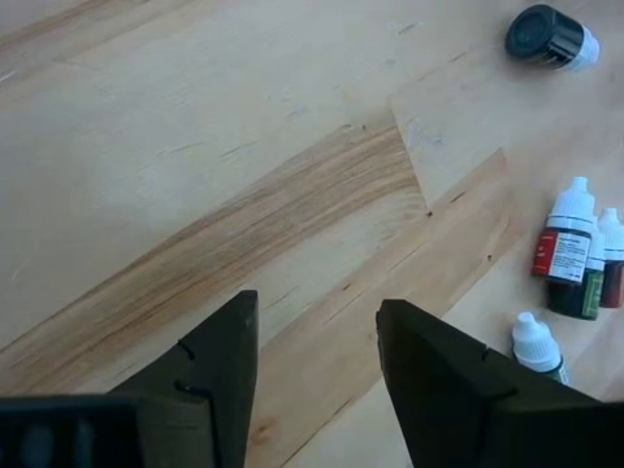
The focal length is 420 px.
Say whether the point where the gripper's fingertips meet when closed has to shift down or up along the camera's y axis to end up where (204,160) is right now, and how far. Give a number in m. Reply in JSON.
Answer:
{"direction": "up", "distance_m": 0.040}

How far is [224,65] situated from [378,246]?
77 millimetres

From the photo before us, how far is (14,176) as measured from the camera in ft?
0.288

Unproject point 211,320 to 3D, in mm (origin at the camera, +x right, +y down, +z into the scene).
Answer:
(-21, 18, 84)

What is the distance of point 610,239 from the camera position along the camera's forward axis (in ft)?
0.688

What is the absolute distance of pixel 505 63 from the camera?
172mm

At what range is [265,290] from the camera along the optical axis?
0.125 meters

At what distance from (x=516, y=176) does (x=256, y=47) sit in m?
0.127

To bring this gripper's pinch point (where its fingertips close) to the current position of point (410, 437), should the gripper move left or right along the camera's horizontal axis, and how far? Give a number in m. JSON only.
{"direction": "right", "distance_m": 0.017}

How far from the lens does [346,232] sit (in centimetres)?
13.9

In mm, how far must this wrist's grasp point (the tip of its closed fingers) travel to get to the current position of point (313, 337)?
31

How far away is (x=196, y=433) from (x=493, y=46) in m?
0.173

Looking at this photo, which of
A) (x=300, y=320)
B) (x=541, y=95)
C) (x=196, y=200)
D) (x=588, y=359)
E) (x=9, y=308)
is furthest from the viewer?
(x=588, y=359)

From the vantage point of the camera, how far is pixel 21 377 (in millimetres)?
93

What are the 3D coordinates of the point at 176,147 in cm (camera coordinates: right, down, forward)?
(-3.5, -2.2, 10.6)

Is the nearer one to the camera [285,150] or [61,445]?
[61,445]

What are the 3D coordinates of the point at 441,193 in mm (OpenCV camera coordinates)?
(48, -15, 161)

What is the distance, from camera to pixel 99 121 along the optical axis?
0.313ft

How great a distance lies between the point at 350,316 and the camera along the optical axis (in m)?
0.144

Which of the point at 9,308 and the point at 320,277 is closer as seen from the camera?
the point at 9,308

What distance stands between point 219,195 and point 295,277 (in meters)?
0.036

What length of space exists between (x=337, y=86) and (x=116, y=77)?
6.4 cm

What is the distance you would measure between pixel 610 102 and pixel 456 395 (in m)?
0.216

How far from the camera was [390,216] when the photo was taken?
0.488 ft

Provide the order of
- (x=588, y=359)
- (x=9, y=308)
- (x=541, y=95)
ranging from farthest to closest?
(x=588, y=359)
(x=541, y=95)
(x=9, y=308)

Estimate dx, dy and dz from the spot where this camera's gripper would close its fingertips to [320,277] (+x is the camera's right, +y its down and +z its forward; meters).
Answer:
(0.000, -0.006, 0.026)

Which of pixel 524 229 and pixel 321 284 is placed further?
pixel 524 229
